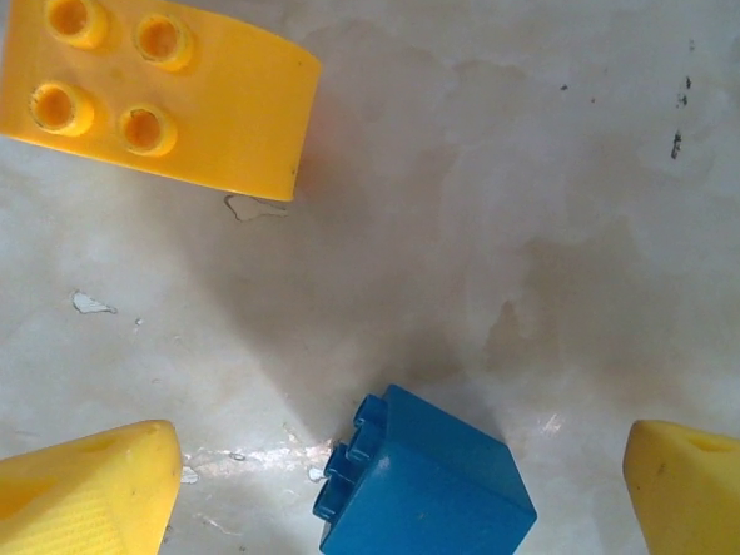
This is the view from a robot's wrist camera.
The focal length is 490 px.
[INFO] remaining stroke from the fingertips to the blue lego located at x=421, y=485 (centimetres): 0.6
